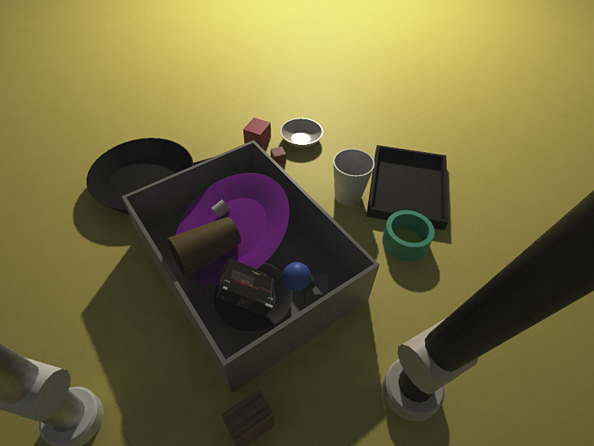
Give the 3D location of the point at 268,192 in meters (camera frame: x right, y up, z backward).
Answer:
(-0.055, 0.059, -0.791)

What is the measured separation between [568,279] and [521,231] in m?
0.67

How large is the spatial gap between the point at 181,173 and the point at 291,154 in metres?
0.32

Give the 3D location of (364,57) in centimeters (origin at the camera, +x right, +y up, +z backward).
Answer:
(22.6, 55.7, -137.3)

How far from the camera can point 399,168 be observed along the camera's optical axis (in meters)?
1.02

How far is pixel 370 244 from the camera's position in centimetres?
87.2

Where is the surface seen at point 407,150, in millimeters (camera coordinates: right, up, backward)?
(277, 183, -1030)

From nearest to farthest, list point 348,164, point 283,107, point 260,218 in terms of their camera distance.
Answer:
point 260,218
point 348,164
point 283,107

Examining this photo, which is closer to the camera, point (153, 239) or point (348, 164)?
point (153, 239)

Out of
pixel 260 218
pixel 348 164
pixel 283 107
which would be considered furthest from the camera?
pixel 283 107

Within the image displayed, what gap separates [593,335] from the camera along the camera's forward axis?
2.472 ft

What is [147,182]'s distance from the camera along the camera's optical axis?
968 mm

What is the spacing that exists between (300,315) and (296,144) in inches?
20.73

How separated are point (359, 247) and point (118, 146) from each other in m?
0.65

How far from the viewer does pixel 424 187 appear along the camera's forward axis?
0.98m

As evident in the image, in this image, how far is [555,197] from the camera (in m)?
0.97

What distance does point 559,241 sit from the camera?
303 mm

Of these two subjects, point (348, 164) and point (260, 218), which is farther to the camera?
point (348, 164)

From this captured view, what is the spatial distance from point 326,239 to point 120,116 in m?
0.73

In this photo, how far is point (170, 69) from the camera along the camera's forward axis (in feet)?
4.27

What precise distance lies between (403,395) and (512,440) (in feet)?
0.59

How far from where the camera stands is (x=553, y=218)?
3.053 ft
